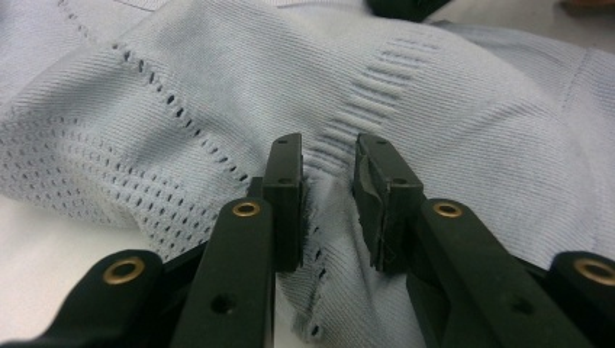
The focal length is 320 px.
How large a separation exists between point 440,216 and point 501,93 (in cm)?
6.1

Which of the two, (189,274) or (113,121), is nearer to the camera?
(189,274)

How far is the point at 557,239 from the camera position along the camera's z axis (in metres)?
0.094

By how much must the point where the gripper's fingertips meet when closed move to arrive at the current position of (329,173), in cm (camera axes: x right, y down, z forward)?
(-0.2, -0.2, 0.1)

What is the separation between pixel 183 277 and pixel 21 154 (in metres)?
0.095

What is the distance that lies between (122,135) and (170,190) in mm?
28

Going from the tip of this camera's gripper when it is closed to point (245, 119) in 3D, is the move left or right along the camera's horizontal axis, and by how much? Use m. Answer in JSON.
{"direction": "left", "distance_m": 0.034}

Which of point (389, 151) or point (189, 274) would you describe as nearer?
point (189, 274)

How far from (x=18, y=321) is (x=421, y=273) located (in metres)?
0.132

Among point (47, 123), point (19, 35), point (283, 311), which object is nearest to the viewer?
point (283, 311)

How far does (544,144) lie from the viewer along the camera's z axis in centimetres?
10.1

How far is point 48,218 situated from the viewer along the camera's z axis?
11.5 centimetres

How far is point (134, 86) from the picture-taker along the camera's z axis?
0.406ft

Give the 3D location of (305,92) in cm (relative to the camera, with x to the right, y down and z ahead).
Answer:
(-0.1, -3.2, 12.1)

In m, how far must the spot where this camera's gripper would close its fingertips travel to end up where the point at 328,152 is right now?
0.011

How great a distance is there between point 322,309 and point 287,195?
37mm

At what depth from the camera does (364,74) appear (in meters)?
0.118

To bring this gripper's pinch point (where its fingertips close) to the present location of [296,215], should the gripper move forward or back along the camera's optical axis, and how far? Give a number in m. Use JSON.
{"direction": "back", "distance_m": 0.030}

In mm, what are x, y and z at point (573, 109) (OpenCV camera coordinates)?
(120, -29, 141)

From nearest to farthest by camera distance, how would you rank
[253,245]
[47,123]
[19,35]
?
[253,245] → [47,123] → [19,35]

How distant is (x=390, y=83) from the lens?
11.6 centimetres

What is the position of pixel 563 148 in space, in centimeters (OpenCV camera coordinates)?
(8.4, -0.8, 10.3)

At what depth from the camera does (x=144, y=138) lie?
11.4 centimetres

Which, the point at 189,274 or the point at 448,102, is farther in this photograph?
the point at 448,102

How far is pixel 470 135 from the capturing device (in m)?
0.104

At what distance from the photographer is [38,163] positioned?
11.7cm
